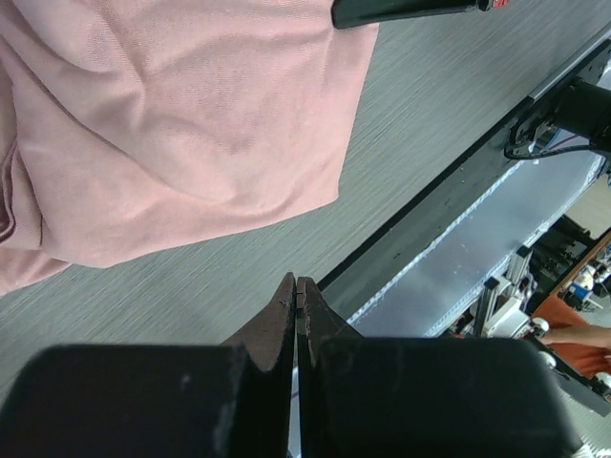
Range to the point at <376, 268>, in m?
0.479 meters
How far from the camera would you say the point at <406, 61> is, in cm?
29.8 centimeters
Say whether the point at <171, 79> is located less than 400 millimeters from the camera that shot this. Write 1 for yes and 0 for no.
1
